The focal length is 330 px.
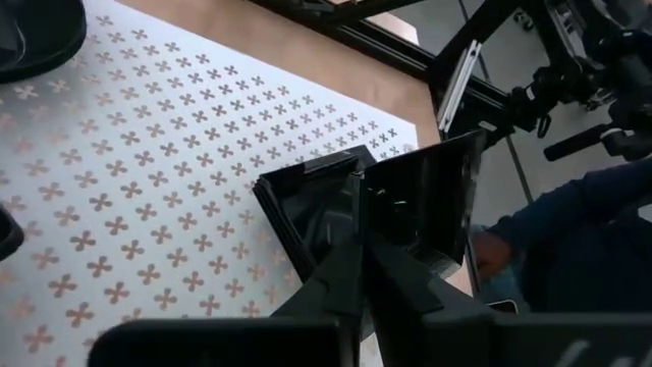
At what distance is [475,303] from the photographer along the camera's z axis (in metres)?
0.06

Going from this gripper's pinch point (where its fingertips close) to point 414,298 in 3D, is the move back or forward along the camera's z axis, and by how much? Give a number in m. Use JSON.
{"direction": "back", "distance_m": 0.045}

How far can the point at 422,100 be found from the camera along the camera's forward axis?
57.0cm

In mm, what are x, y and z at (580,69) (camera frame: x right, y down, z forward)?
(482, -224, 626)

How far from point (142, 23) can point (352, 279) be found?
7.56 inches

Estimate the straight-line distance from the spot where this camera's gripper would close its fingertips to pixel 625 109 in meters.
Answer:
0.64

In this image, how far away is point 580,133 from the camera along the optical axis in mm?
622

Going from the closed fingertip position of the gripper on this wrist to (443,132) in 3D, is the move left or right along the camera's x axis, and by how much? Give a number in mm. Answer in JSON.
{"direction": "right", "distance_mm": 182}

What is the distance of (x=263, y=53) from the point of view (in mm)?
438

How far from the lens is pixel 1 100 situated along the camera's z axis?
134mm

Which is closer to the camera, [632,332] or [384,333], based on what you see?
[632,332]

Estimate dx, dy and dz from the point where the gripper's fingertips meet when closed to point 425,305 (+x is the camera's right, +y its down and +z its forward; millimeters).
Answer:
(8, 3, -48)

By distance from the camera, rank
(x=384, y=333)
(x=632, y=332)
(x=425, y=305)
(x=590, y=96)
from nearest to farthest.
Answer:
1. (x=632, y=332)
2. (x=425, y=305)
3. (x=384, y=333)
4. (x=590, y=96)

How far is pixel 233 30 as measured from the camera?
1.422ft

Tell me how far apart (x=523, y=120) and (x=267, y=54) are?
60.9 centimetres

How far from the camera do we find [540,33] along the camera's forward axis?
73.9 cm

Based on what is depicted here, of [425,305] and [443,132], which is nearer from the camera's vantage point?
[425,305]

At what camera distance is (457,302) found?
0.203ft

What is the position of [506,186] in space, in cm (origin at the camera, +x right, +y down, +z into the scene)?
(130.4, -0.5, 240.4)

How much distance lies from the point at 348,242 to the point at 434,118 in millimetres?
509

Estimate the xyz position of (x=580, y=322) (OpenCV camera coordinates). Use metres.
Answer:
(0.027, 0.015, 0.035)

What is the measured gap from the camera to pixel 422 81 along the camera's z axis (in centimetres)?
60.4

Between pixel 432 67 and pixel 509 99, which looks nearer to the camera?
pixel 432 67

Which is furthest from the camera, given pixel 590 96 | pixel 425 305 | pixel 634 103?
pixel 590 96

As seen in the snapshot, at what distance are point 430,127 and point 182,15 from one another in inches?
15.29

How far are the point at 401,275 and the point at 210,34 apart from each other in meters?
0.43
